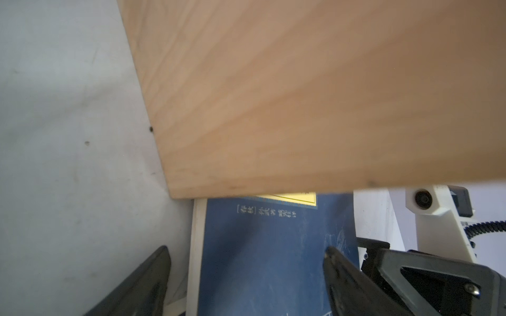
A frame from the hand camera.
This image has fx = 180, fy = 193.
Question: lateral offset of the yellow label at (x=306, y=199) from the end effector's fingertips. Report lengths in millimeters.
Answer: Right 52 mm.

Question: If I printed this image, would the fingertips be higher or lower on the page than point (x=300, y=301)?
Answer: Higher.

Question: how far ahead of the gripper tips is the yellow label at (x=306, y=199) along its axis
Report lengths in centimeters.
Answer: 5.9 cm.

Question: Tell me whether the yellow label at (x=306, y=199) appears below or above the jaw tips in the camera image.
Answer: Above.

